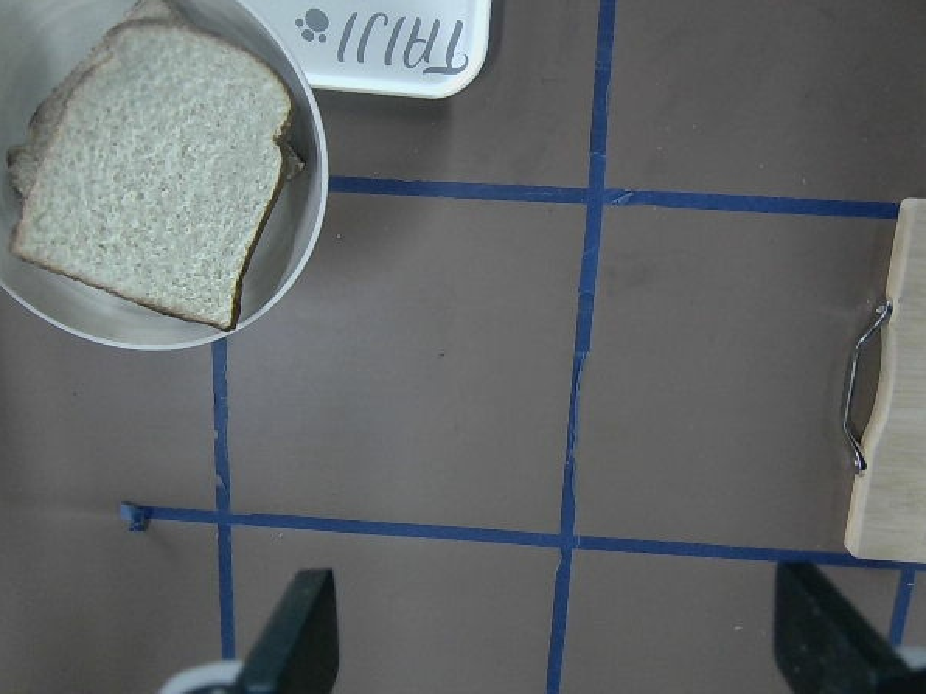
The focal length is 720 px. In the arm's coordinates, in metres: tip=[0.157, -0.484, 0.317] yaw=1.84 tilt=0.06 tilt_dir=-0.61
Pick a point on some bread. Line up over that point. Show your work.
Bread: pixel (149, 170)
Going straight down, the gripper lands at: (540, 336)
Error right in the picture: about -0.164 m
Error up in the picture: about 0.103 m
Picture right, in the arm's axes = (cos(yaw), sin(yaw)) = (cos(1.84), sin(1.84)) = (-0.266, 0.964)
Picture up, in the arm's axes = (-sin(yaw), cos(yaw)) = (-0.964, -0.266)
Move = error right * picture right + error up * picture up = -0.164 * (-0.266, 0.964) + 0.103 * (-0.964, -0.266) = (-0.056, -0.185) m
Goal = tip + move = (0.157, -0.484) + (-0.056, -0.185) = (0.101, -0.669) m
Length of the move = sqrt((-0.056)^2 + (-0.185)^2) = 0.193 m
Lined up before moving (within 0.02 m)? 0.193 >= 0.02, so no
